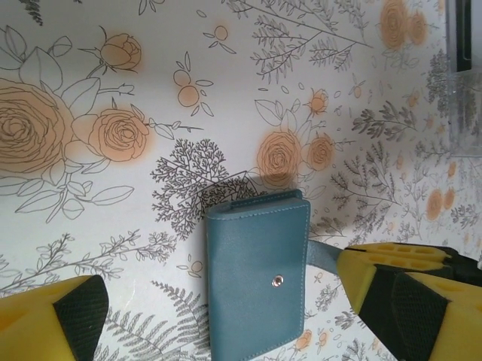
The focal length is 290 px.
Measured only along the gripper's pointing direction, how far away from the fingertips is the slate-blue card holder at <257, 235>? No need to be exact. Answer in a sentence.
Only counting the approach direction, the slate-blue card holder is forward of the fingertip plane by 76 mm.
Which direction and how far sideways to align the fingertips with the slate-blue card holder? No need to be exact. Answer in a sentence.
Seen from the wrist camera, the slate-blue card holder is offset from the fingertips by 6 mm right.
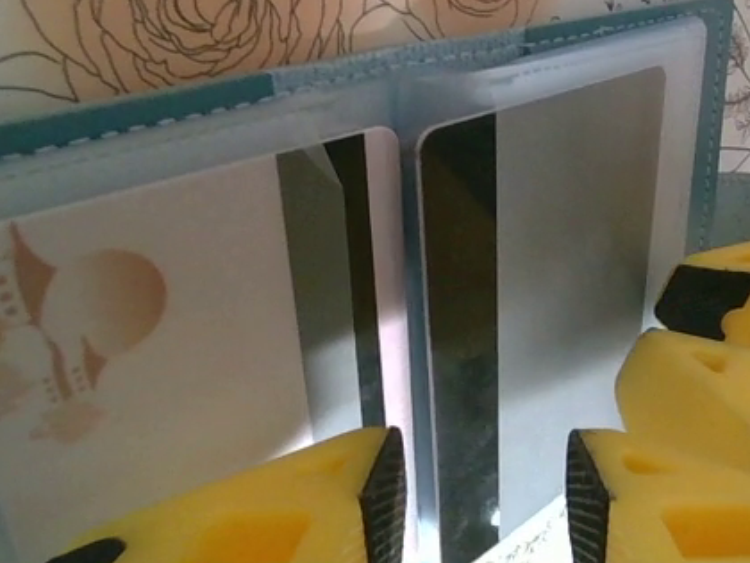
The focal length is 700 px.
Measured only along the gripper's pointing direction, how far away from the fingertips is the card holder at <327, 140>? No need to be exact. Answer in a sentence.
Only counting the approach direction, the card holder at <327, 140> is forward of the fingertip plane by 12 mm.
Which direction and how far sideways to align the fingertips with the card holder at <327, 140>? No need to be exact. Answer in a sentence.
Seen from the wrist camera, the card holder at <327, 140> is offset from the fingertips by 20 mm left.
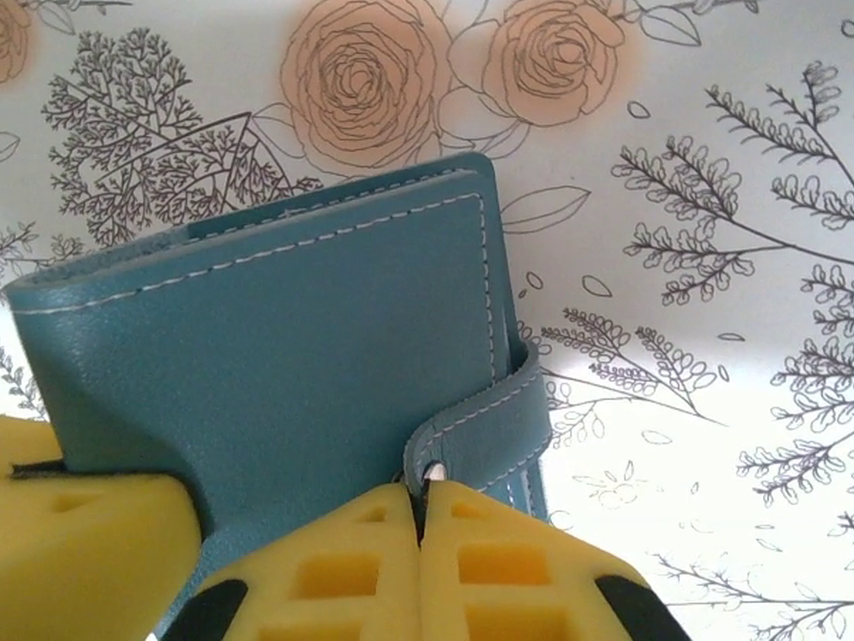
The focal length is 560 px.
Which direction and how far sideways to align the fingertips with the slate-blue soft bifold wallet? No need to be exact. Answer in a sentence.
Seen from the wrist camera, the slate-blue soft bifold wallet is offset from the fingertips by 20 mm left.
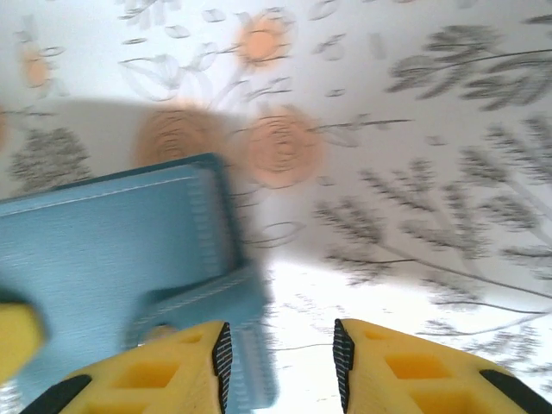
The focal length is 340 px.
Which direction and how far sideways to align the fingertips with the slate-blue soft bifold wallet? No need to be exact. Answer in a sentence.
Seen from the wrist camera, the slate-blue soft bifold wallet is offset from the fingertips by 51 mm left.
